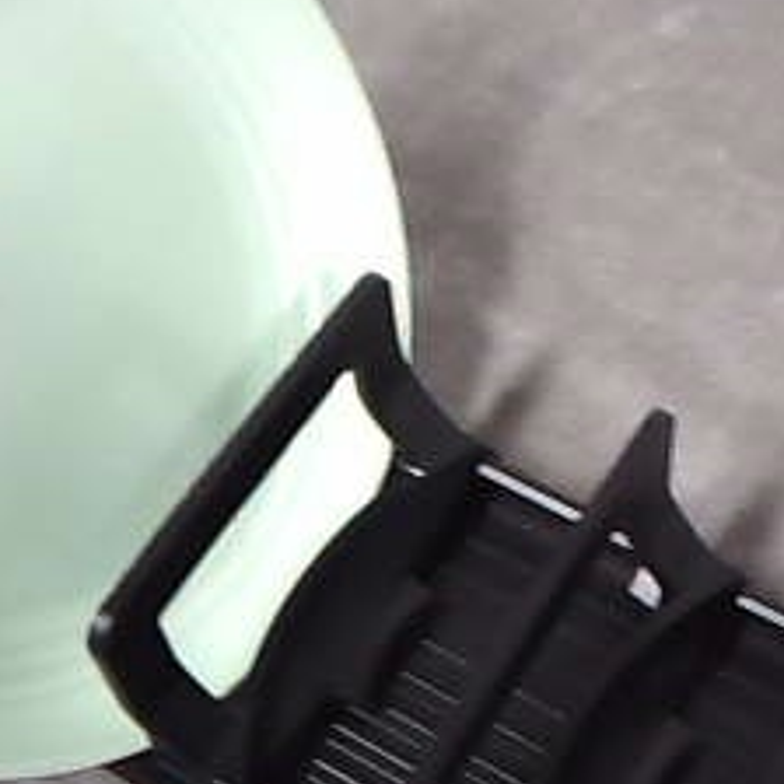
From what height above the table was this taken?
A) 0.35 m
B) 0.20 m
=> A) 0.35 m
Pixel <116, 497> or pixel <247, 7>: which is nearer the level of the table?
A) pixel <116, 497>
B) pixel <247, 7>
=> A) pixel <116, 497>
